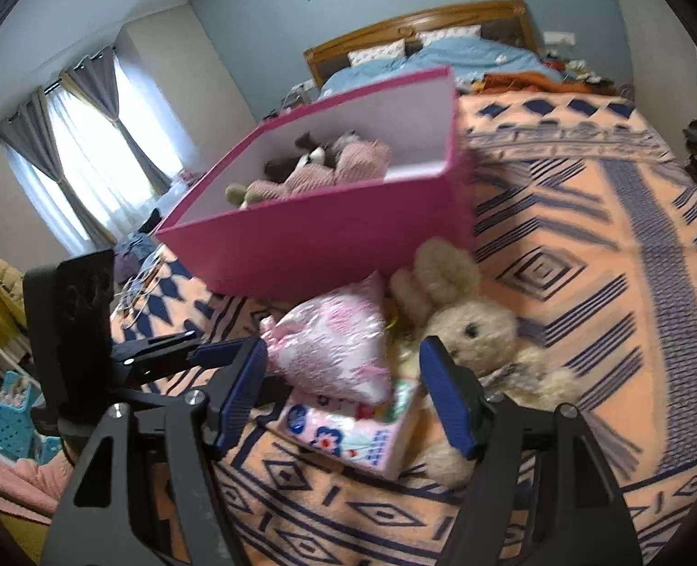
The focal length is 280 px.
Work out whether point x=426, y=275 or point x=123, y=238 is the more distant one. Point x=123, y=238.
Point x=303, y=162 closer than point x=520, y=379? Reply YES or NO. NO.
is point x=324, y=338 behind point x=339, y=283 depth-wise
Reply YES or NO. NO.
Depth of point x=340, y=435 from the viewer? 0.131 m.
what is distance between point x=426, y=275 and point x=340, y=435 0.093 m.
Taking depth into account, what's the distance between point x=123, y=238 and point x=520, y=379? 2.754 m.
